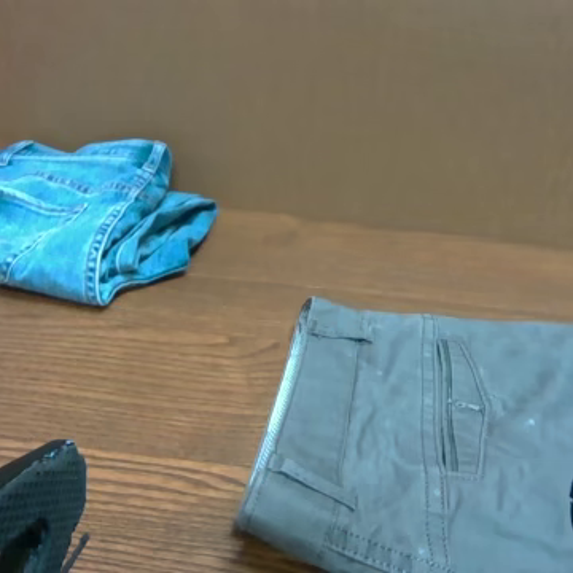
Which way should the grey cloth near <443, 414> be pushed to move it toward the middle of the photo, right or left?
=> left
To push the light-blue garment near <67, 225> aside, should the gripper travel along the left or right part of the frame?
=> left
